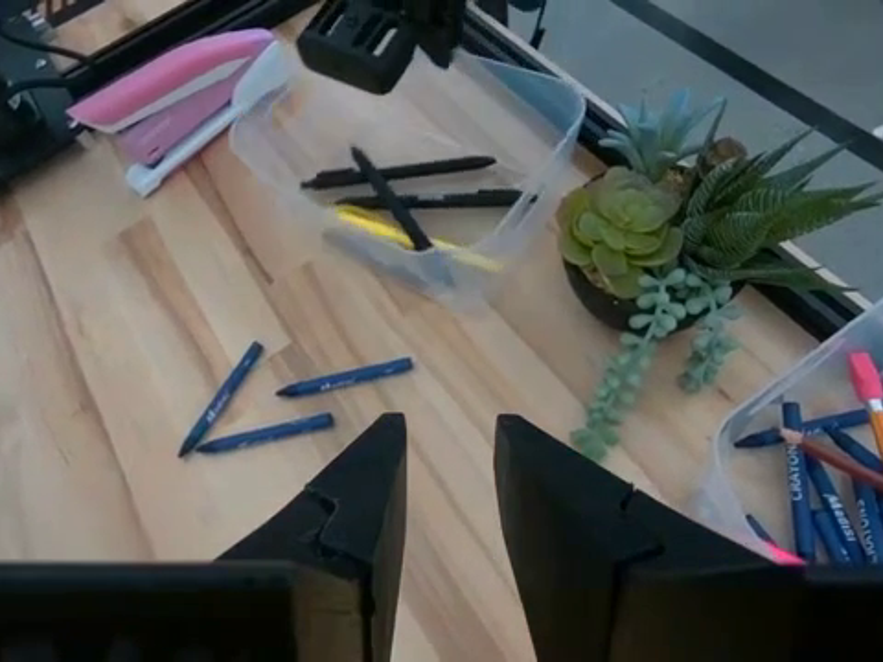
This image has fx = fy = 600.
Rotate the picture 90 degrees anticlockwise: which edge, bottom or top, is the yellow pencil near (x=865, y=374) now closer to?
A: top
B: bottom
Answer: A
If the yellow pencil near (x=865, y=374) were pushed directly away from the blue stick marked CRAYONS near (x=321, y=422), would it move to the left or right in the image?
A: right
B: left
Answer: A
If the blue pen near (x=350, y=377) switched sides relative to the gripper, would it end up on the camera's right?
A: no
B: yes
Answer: B
